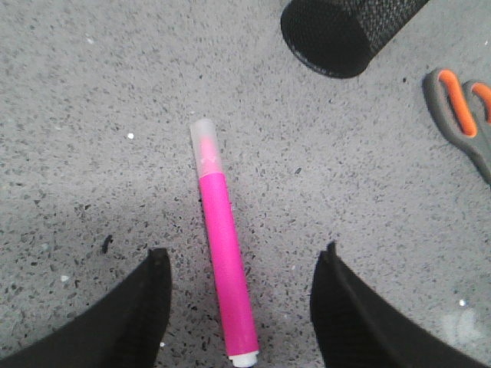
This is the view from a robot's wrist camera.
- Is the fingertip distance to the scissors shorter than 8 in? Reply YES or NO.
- NO
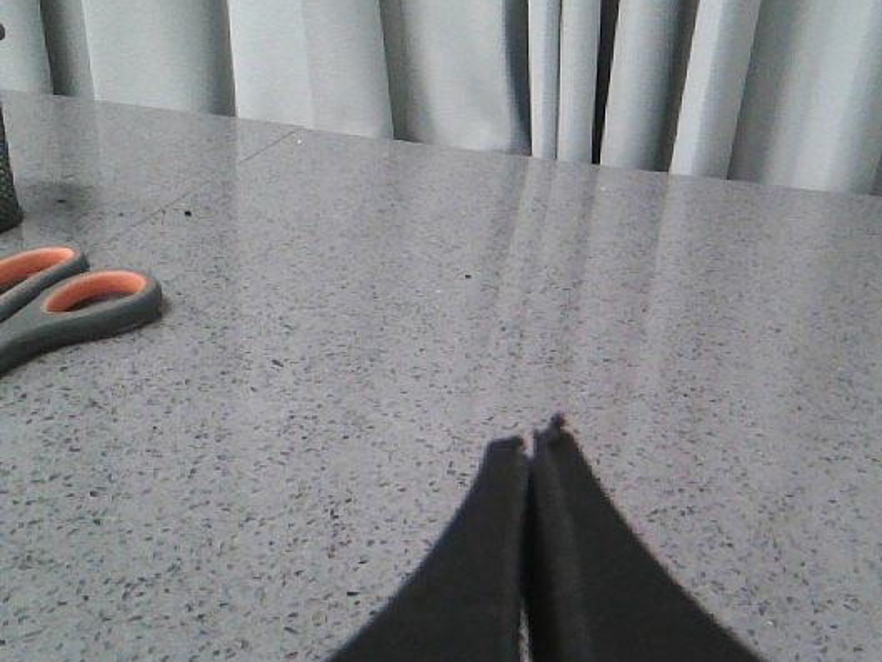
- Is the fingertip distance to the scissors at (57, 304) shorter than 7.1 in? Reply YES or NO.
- NO
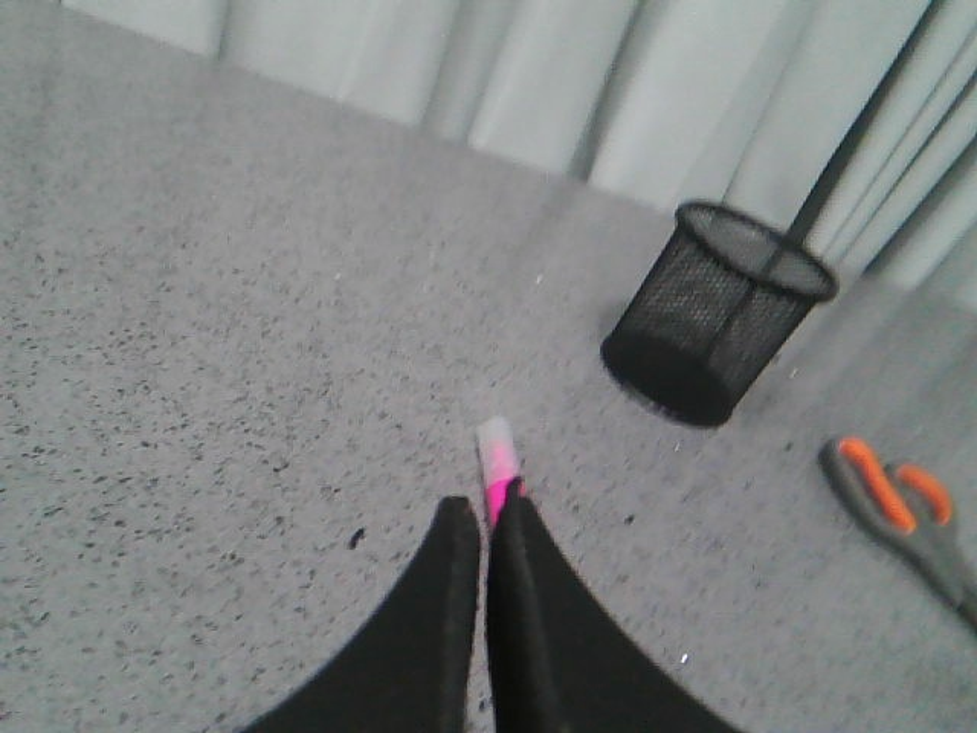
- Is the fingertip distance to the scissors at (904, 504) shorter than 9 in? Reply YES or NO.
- NO
